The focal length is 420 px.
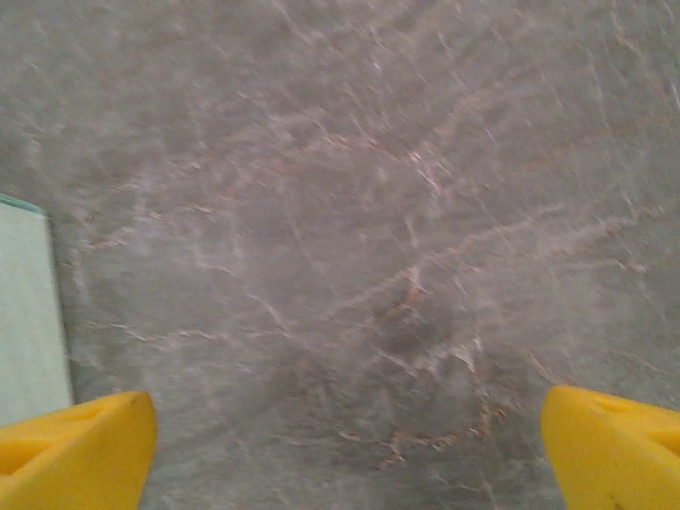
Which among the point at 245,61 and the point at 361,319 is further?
the point at 245,61

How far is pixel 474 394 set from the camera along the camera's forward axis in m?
0.141

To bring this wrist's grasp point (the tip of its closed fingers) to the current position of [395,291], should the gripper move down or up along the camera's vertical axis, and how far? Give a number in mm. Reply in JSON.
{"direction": "up", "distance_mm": 21}

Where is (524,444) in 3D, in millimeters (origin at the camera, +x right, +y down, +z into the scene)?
(59, 64, 136)

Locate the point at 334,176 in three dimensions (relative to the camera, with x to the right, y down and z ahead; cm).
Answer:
(-0.4, -2.9, 16.2)

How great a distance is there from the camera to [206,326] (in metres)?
0.159

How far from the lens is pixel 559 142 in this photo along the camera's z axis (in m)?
0.151

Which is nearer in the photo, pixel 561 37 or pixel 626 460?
pixel 626 460

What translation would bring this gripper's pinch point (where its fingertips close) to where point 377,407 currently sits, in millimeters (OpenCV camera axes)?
(11, 19, 52)

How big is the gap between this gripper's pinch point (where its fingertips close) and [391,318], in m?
0.059

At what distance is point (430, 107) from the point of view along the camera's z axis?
161mm

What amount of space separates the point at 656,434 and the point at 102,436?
3.85 inches

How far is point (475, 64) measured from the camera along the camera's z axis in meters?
0.161

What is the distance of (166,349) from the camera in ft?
0.526

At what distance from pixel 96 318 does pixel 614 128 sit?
21.2 cm

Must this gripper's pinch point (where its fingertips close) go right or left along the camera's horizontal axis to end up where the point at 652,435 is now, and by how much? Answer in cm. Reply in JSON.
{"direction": "right", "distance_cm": 5.2}

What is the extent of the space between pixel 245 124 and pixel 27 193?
104mm

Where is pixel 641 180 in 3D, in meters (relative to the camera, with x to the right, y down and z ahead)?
(0.104, -0.025, 0.144)

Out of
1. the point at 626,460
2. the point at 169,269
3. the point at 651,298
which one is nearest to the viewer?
the point at 626,460

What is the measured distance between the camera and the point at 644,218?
0.142 metres

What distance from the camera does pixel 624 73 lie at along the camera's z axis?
0.497 ft

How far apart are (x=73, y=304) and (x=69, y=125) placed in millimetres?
81

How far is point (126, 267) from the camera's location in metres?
0.169

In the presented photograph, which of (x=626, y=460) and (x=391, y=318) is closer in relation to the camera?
(x=626, y=460)

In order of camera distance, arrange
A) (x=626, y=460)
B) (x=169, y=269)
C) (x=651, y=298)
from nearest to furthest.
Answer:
(x=626, y=460) < (x=651, y=298) < (x=169, y=269)

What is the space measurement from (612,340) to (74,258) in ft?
0.681

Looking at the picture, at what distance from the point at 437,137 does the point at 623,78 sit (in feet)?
0.231
